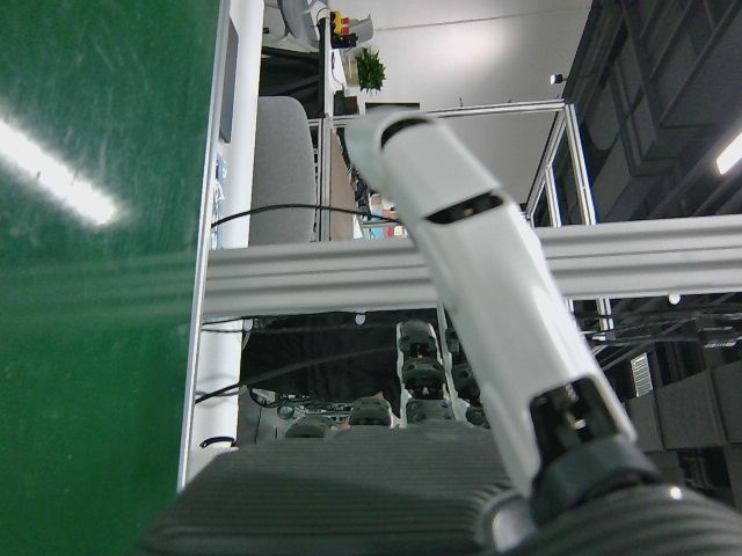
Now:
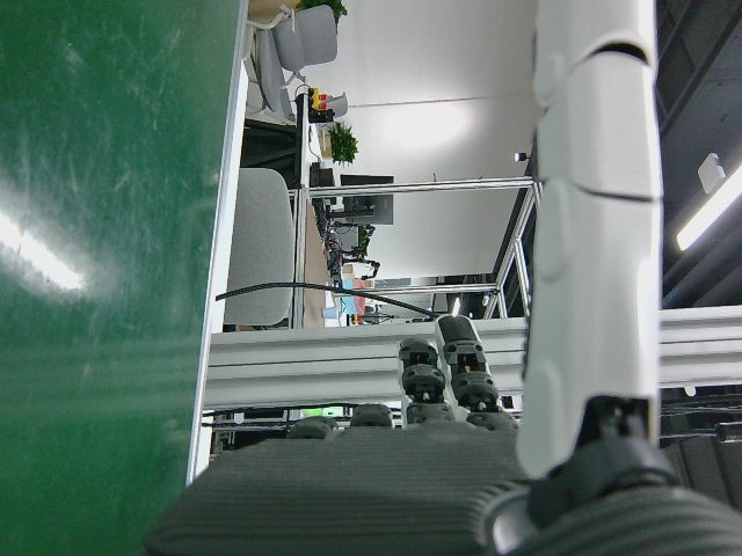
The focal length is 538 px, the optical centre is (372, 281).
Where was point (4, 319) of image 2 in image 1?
[3, 225]
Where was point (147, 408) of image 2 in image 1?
[146, 311]
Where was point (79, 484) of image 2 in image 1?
[84, 367]
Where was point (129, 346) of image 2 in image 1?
[124, 257]
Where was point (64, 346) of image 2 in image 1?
[61, 252]
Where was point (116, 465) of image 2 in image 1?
[118, 355]
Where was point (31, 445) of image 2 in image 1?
[37, 330]
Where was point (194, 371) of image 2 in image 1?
[193, 284]
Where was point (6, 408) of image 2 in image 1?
[12, 298]
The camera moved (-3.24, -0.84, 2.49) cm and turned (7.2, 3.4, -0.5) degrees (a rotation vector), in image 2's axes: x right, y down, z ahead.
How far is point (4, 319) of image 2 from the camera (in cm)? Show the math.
In image 1: (3, 225)
Lens distortion: small
With the camera's turn undone = (3, 225) rotated by (-7.2, -3.4, 0.5) degrees = (-43, 288)
Disparity in x = -43 − 4 = -47 px
Pixels from centre = -43 − 372 = -415 px
Depth = (focal length × move right − pixels from centre × move ahead) / disparity = (538 × (-3.24) − (-415) × 2.49) / (-47) = (-1743.12 − (-1033.35)) / (-47) = -709.77 / (-47) = 15.1 cm
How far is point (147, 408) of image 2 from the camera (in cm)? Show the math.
In image 1: (146, 311)
Lens distortion: small
With the camera's turn undone = (146, 311) rotated by (-7.2, -3.4, 0.5) degrees = (103, 379)
Disparity in x = 103 − 147 = -44 px
Pixels from centre = 103 − 372 = -269 px
Depth = (focal length × move right − pixels from centre × move ahead) / disparity = (538 × (-3.24) − (-269) × 2.49) / (-44) = (-1743.12 − (-669.81)) / (-44) = -1073.31 / (-44) = 24.4 cm
